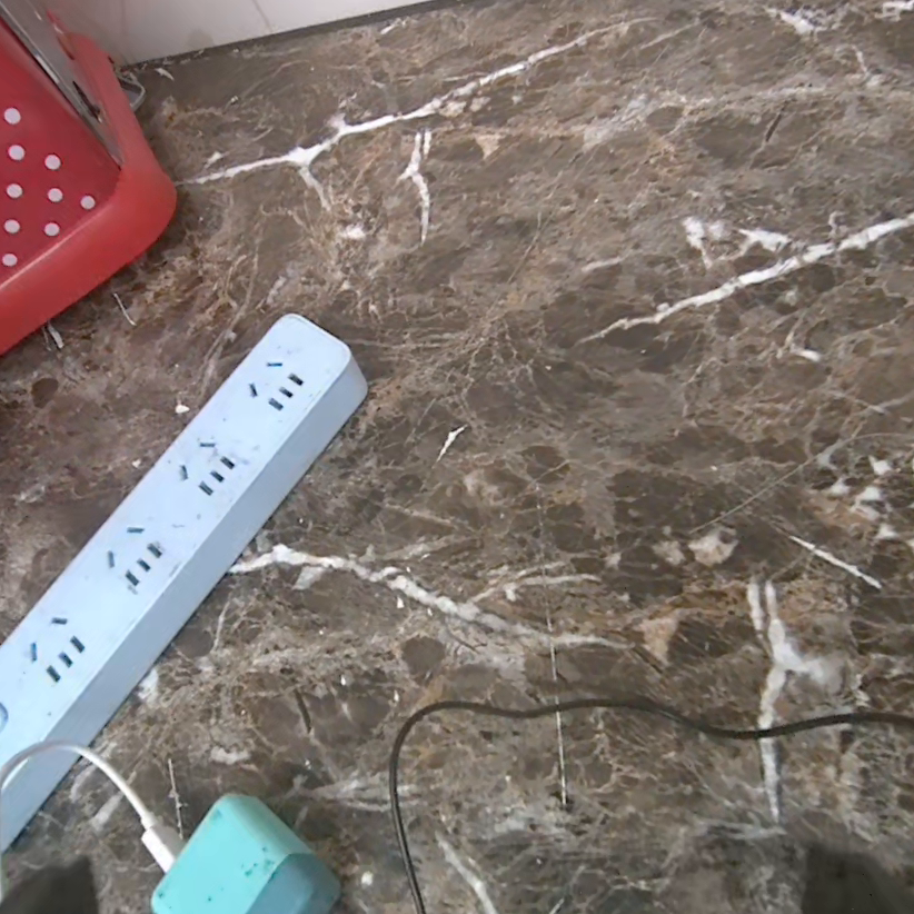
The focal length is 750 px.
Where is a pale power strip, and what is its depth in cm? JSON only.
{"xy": [51, 684], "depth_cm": 27.9}
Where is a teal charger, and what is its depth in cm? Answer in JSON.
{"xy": [245, 897], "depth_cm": 23.2}
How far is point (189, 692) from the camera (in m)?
0.297
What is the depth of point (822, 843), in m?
0.224
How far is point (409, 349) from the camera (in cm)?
34.0
